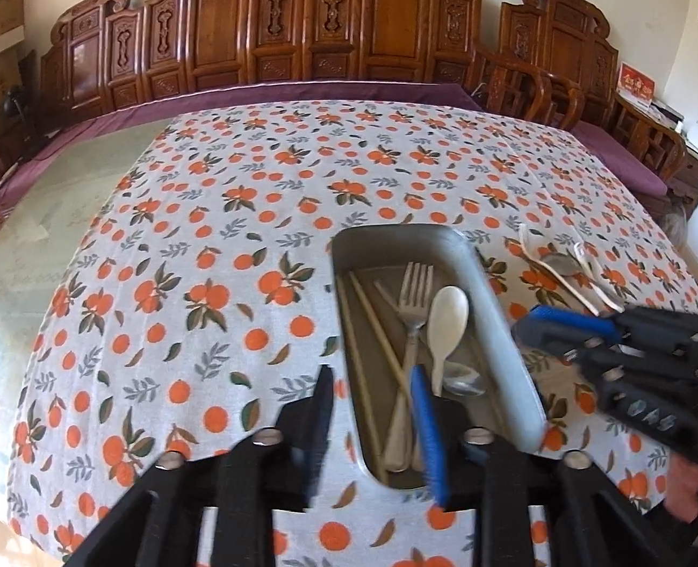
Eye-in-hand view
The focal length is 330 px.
the spot at 647,378 vs the spot at 413,246 farther	The spot at 413,246.
greater camera distance (the spot at 443,12, the spot at 107,187)	The spot at 443,12.
depth reading for the spot at 234,183	0.420m.
more remote of the spot at 285,423 and the spot at 571,160	The spot at 571,160.
3D dist the spot at 443,12 to the spot at 285,423	1.475m.
